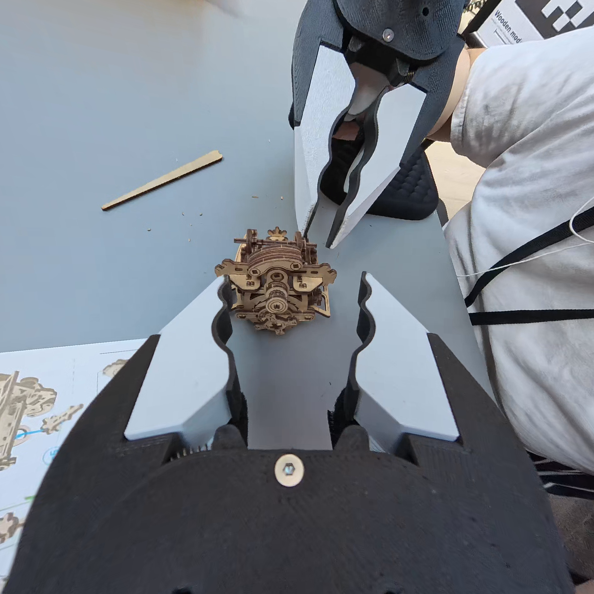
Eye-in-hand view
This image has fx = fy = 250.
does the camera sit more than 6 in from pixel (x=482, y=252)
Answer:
yep
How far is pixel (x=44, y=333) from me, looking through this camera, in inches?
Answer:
The depth is 5.5 in.
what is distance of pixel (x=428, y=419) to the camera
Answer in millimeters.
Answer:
It's 63 mm away.
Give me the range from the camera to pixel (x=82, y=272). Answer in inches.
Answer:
The camera is 6.1 in from pixel (x=82, y=272).
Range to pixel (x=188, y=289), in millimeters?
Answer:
Somewhere near 178 mm.
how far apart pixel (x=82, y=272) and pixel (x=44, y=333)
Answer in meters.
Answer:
0.040 m
